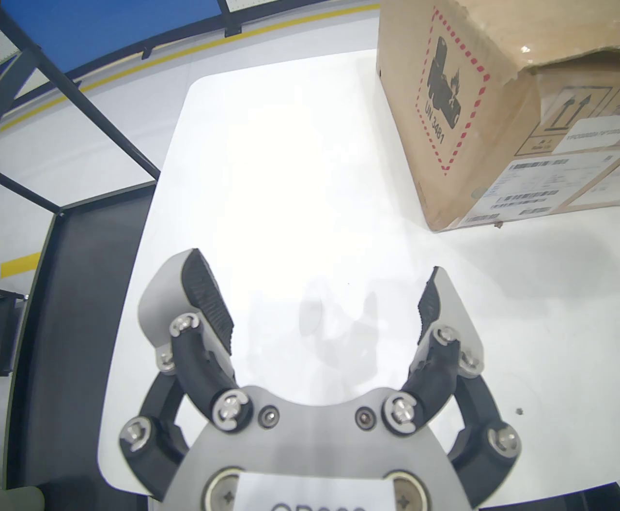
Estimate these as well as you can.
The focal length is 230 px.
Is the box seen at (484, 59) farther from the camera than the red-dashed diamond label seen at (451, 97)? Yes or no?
No.

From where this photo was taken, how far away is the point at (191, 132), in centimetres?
36.2

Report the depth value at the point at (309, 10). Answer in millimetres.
1664

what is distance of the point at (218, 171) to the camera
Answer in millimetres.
320

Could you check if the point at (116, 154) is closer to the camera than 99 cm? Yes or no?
No.

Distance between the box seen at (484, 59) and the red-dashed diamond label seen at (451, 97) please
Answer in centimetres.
4.4

